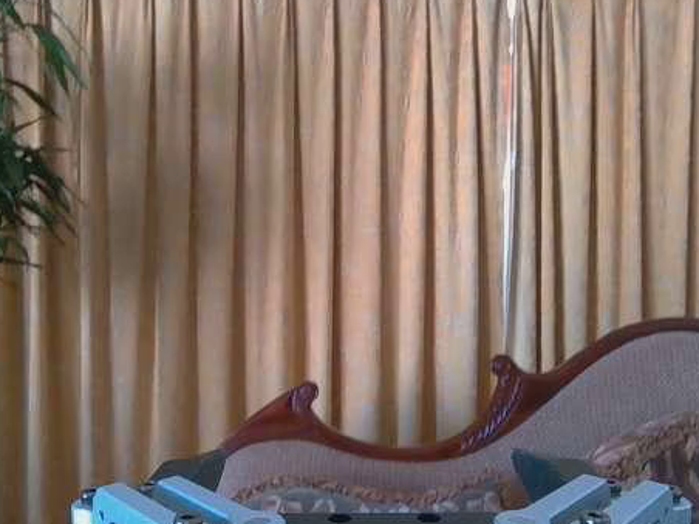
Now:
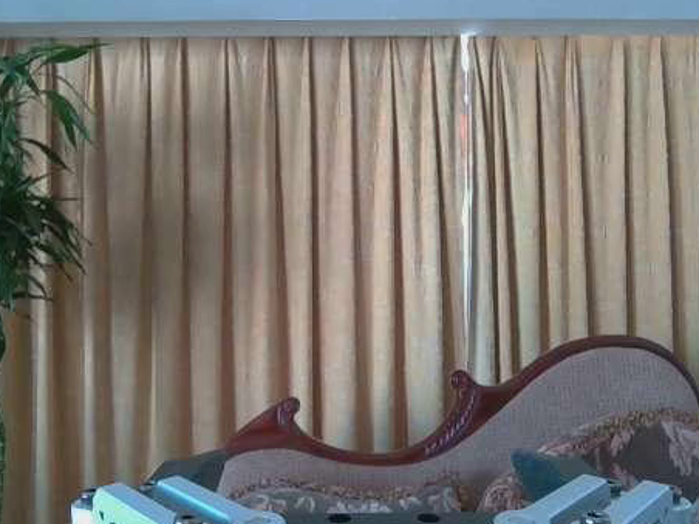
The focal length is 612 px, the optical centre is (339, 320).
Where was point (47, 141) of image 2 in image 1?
[38, 87]
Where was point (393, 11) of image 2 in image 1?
out of view
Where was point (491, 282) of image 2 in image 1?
[533, 255]
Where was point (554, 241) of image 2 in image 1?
[606, 211]
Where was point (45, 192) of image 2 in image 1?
[31, 143]
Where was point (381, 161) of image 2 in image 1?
[413, 117]
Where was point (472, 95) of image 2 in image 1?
[518, 41]
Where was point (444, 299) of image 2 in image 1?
[481, 273]
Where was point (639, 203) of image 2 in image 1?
out of view
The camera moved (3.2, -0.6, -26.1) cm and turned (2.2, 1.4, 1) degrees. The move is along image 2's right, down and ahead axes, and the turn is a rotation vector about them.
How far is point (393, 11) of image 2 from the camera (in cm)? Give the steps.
Match in image 1: out of view, so can't triangulate
Depth by eye ≈ 222.8 cm
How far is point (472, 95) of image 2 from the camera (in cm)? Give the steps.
Match in image 1: (518, 41)
Lens distortion: small
Without the rotation = (518, 41) rotated by (-2.2, -1.4, -1) degrees = (495, 68)
Shift in y = 68 - 95 = -27 px
Pixels from centre = 68 - 320 = -252 px
Depth = (focal length × move down - pixels from centre × move ahead) / shift = (612 × (-0.6) - (-252) × (-26.1)) / (-27) = (-367.2 - 6577.2) / (-27) = -6944.4 / (-27) = 257.2 cm
